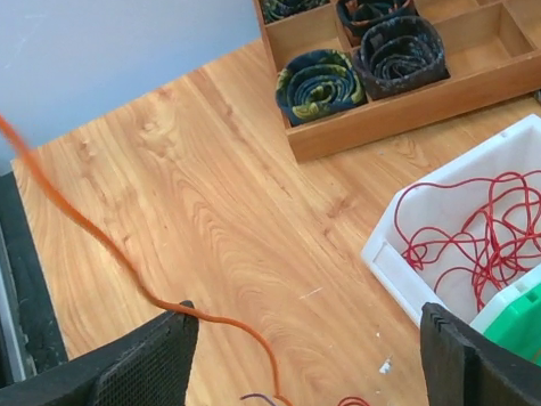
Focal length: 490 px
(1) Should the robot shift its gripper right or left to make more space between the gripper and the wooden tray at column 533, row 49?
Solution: left
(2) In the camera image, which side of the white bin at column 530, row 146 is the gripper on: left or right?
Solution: left
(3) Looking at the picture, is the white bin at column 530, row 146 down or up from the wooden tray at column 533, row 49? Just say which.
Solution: down
